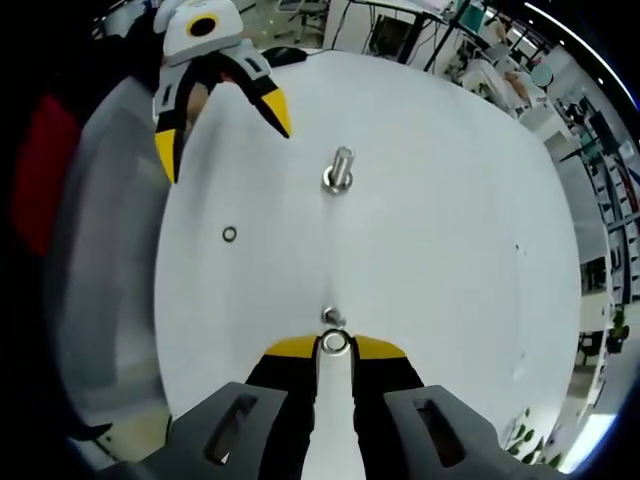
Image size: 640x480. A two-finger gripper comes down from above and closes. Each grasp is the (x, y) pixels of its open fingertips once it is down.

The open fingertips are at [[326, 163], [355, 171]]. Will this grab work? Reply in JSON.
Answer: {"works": true}

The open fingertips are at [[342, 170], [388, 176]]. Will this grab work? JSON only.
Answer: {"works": false, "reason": "finger_hits_object"}

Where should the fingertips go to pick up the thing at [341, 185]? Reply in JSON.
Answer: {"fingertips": [[323, 164], [357, 174]]}

